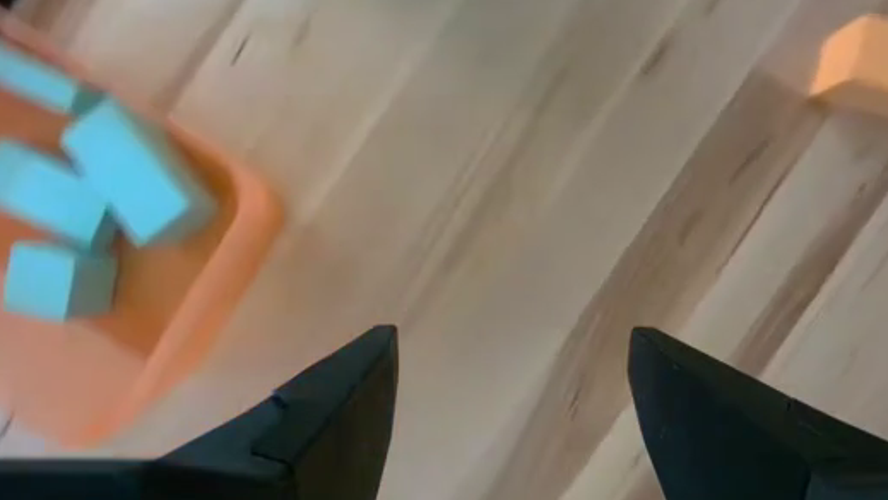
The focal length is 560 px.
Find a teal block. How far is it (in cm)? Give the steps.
Position in the image: (124, 156)
Endpoints: (89, 109), (184, 235)
Apparent span = sqrt((184 - 89)^2 + (235 - 109)^2) = 158 px
Physical span ≈ 6.6 cm
Distance = focal length * physical span / apparent span = 560 * 6.6 / 158 = 23.4 cm
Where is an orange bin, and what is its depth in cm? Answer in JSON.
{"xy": [82, 372], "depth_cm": 26.4}
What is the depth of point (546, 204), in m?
0.269
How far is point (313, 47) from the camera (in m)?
0.270
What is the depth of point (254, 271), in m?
0.272
